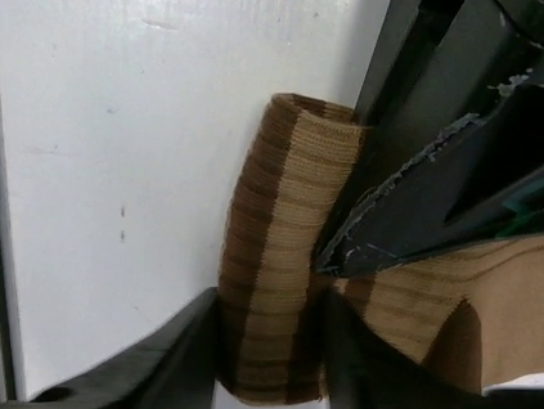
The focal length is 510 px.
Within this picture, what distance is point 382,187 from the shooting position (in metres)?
0.109

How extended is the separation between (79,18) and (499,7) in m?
0.107

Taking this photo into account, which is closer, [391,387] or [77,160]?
[391,387]

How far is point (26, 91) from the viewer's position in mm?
142

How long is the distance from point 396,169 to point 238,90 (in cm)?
5.8

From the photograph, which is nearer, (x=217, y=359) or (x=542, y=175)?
(x=542, y=175)

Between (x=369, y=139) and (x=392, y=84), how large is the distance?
0.013 m

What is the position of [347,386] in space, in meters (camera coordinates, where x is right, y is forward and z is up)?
(0.013, 0.083, -0.031)

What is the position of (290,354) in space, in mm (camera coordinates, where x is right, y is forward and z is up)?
(5, 132, -40)

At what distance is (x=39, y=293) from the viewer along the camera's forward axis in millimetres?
159

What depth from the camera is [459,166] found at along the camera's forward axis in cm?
10.0

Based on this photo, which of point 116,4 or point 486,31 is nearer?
point 486,31

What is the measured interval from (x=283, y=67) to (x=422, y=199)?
57 millimetres

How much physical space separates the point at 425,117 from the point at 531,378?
125mm

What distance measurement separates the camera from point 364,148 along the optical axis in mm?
120

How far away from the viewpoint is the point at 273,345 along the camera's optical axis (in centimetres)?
13.0

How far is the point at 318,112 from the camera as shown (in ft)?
0.441

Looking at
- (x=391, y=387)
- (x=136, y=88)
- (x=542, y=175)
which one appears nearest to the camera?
(x=391, y=387)

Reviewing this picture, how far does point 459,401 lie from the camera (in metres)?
0.067

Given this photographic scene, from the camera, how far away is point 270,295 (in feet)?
0.417

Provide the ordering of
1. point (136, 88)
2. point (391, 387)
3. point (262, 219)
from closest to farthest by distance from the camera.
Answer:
point (391, 387), point (262, 219), point (136, 88)

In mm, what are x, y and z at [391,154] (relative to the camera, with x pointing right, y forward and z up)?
(25, 108, 10)

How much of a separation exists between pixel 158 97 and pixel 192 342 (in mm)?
72
